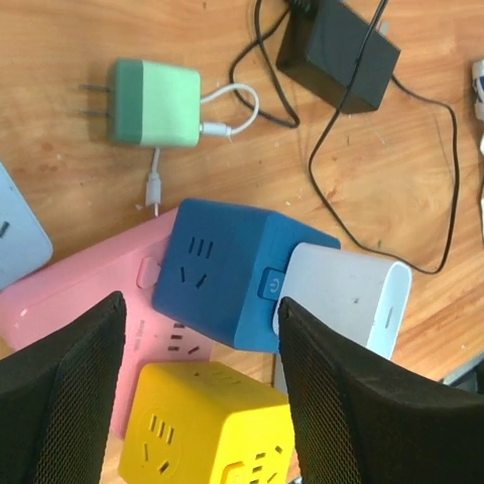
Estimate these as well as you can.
| the black adapter lateral offset (metres; count left as positive) | -0.072 |
| measured fingertip distance to the pink block (metres) | 0.075 |
